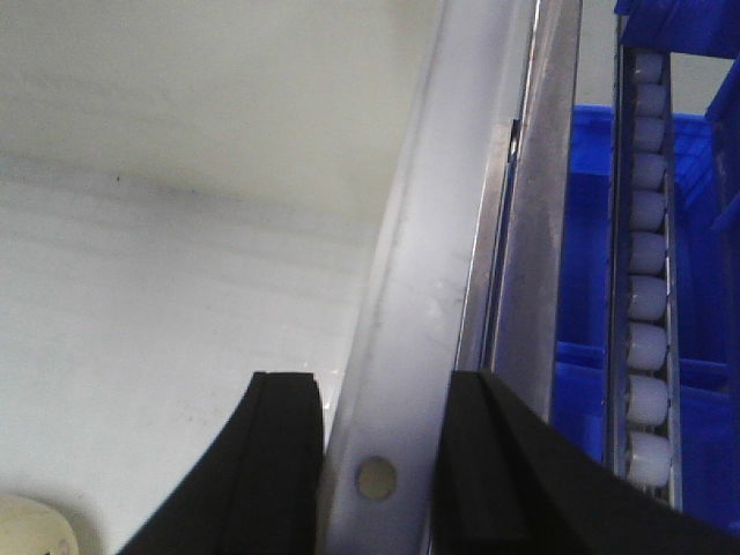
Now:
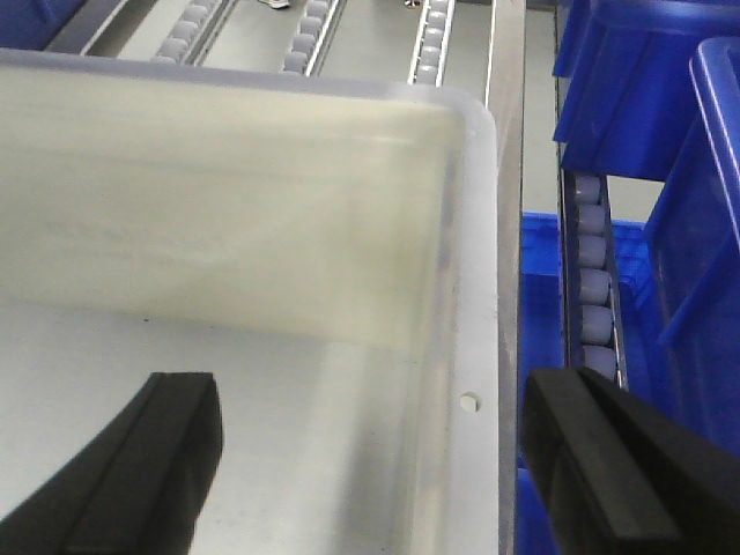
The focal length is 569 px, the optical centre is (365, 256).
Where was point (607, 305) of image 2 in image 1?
[660, 191]
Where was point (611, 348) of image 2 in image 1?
[661, 235]
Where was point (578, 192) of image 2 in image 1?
[638, 71]
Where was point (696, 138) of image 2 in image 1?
out of view
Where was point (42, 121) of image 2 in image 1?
out of view
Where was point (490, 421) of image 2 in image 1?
moved
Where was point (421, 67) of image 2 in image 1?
out of view
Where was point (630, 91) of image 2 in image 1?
out of view
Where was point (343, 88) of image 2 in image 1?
out of view
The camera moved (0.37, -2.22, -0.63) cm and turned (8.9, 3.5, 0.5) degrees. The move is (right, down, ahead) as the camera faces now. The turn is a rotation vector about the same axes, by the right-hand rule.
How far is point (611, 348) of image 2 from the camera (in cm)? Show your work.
Match in image 1: (661, 235)
Lens distortion: small
Without the rotation = (661, 235) rotated by (-8.9, -3.5, -0.5) degrees = (620, 321)
Shift in y = 321 − 348 = -27 px
Pixels from centre = 321 − 256 = 65 px
Depth = (focal length × move down − pixels from centre × move ahead) ÷ shift = (569 × (-2.22) − 65 × (-0.63)) ÷ (-27) = (-1263.18 − (-40.95)) ÷ (-27) = -1222.23 ÷ (-27) = 45.3 cm
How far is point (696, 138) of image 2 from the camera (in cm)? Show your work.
Match in image 1: out of view, so can't triangulate
Depth ≈ 39.6 cm
